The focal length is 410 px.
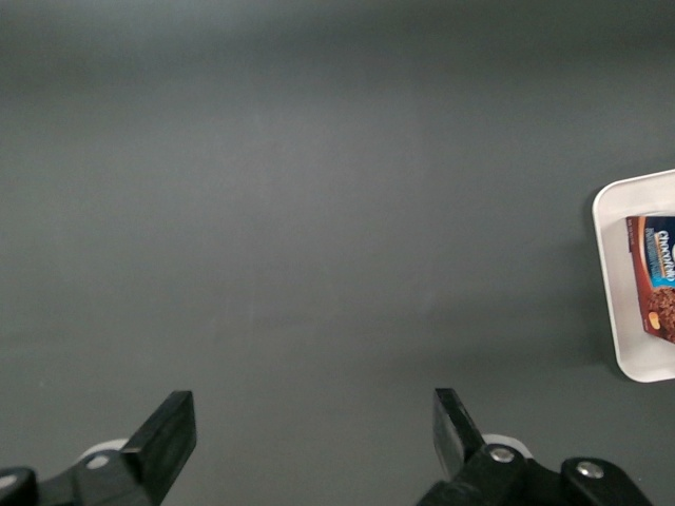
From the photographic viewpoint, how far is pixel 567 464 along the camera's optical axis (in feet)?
0.321

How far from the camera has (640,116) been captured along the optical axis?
0.503 metres

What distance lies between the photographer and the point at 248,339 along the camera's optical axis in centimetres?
57.0

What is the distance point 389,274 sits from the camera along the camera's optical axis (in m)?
0.547

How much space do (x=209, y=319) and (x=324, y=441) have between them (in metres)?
0.236

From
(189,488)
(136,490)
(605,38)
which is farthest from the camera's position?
(189,488)

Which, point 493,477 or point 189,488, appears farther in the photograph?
point 189,488

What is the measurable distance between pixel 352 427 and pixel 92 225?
462 mm

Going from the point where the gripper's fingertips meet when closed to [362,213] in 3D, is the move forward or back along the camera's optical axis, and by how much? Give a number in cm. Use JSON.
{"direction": "forward", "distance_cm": 37.8}

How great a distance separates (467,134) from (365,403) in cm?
38.4

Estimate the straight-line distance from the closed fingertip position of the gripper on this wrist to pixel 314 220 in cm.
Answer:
39.7

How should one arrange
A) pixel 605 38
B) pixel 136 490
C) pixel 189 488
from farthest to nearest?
pixel 189 488 → pixel 605 38 → pixel 136 490

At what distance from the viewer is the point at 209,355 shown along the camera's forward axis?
1.892ft

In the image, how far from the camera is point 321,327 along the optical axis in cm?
56.1

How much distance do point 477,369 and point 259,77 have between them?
0.484 metres

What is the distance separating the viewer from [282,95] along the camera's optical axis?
0.534m

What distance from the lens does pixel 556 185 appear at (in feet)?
1.700

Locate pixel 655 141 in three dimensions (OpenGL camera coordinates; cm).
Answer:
(39.0, 14.5, -50.4)

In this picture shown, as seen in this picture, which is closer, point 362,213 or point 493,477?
point 493,477

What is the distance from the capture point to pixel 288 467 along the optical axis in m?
0.586

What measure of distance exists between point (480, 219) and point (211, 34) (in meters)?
0.426

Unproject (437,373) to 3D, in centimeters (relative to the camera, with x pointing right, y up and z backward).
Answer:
(13.1, -15.6, -55.5)

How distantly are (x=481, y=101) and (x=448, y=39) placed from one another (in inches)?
3.44

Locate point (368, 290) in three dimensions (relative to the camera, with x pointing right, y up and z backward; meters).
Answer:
(0.038, -0.043, -0.551)

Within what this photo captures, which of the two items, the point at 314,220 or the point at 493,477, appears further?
the point at 314,220

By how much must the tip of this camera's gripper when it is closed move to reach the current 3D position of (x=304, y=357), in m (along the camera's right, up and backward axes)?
(-0.038, -0.085, -0.404)

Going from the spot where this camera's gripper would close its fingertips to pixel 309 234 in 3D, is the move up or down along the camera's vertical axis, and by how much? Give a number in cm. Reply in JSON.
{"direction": "up", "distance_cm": 8.5}
